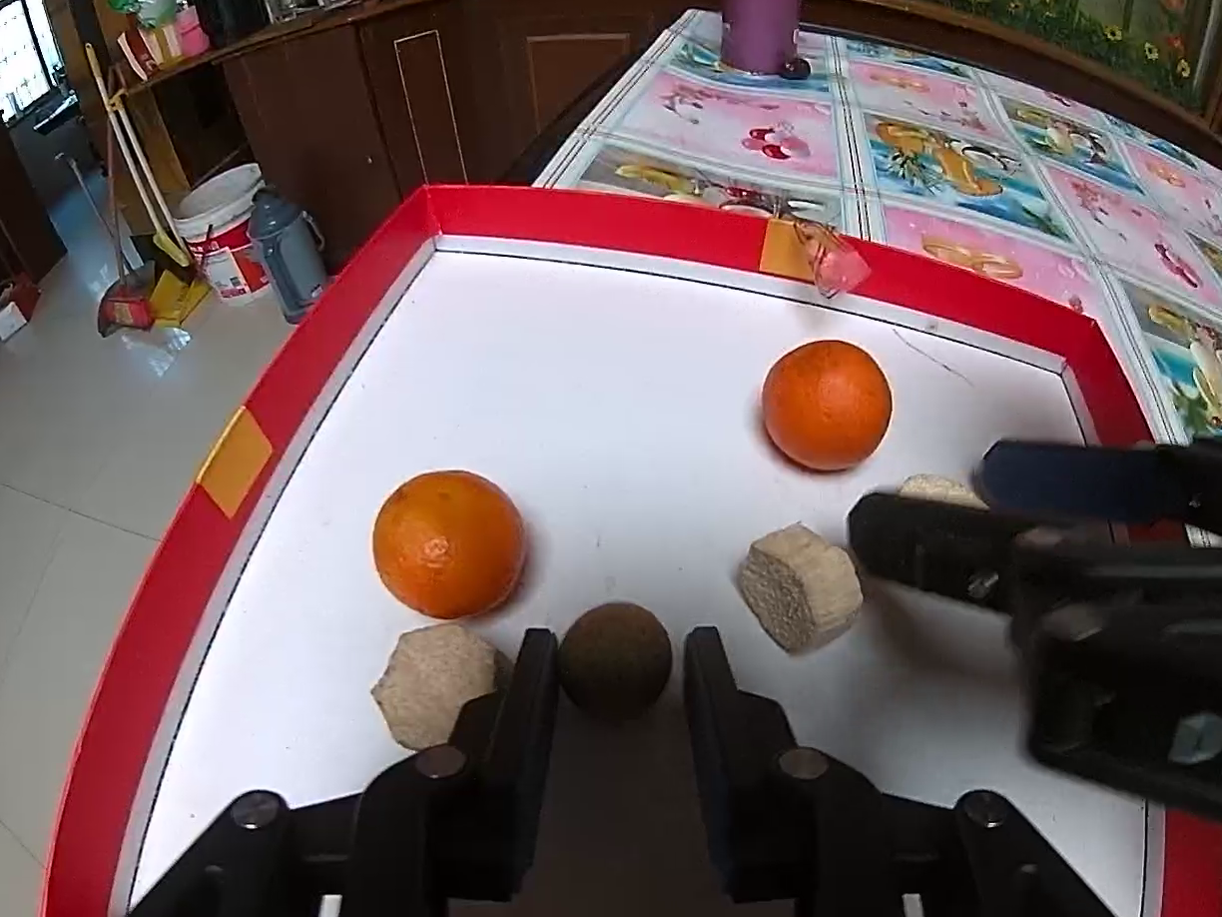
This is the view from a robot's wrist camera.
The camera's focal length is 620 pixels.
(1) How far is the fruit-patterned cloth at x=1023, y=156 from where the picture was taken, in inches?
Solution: around 12.2 inches
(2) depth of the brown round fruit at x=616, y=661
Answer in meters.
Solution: around 0.104 meters
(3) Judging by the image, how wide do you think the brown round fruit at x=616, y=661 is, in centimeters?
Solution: around 2.1 centimeters
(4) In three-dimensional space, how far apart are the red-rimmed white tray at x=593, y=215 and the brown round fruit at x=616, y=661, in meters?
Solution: around 0.150 meters
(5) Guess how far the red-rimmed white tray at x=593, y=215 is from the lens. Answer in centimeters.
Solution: around 19.1 centimeters
